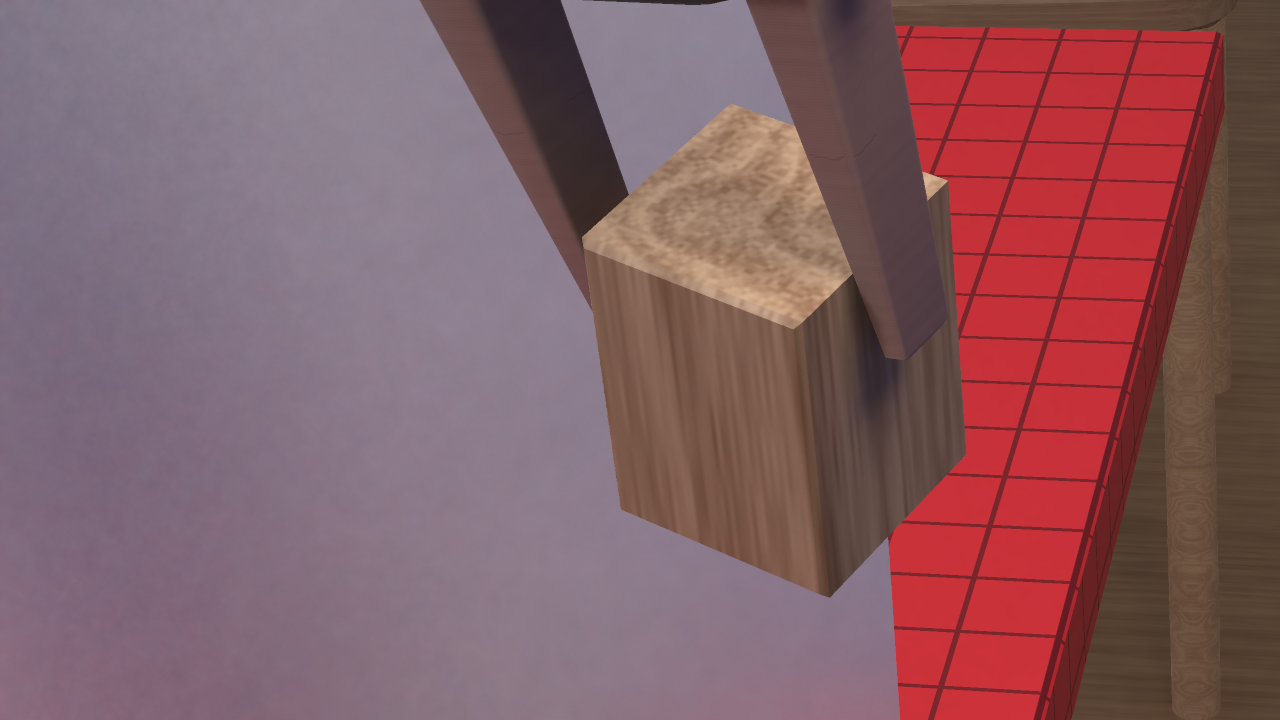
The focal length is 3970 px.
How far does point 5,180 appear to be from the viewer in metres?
0.763

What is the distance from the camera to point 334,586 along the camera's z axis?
0.836m

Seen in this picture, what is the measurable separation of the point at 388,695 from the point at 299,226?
115 millimetres

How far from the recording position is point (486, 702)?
0.867 metres

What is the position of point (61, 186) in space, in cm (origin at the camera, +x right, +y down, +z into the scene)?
(-11.2, -3.4, 76.9)

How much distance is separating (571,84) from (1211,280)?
152.0cm

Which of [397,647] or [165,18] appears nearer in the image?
[165,18]

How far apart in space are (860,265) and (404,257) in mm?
198

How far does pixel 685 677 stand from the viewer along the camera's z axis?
0.891 meters

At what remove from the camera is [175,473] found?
2.647 ft

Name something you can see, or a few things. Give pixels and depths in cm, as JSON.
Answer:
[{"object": "block", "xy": [763, 362], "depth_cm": 63.8}]

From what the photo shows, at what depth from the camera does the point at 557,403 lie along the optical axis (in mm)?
844

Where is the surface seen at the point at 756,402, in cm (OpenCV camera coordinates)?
(1.9, 0.7, 64.5)

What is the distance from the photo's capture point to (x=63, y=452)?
2.601 feet

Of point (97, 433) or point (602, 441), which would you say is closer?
point (97, 433)

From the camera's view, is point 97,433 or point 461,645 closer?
point 97,433

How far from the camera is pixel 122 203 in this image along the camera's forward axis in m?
0.777

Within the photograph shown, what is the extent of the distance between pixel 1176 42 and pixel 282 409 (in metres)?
0.525
